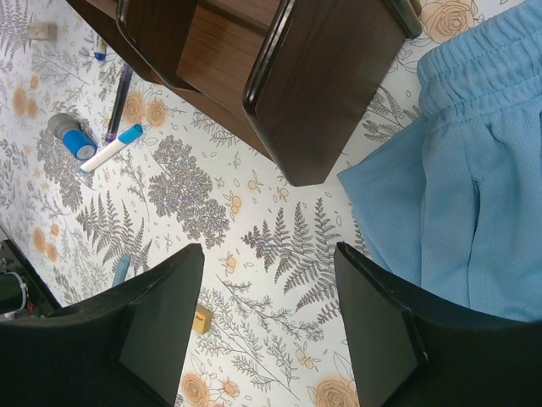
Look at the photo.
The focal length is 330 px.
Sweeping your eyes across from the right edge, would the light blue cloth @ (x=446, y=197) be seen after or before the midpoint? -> Before.
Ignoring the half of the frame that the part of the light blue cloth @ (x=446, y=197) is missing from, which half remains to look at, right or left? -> Right.
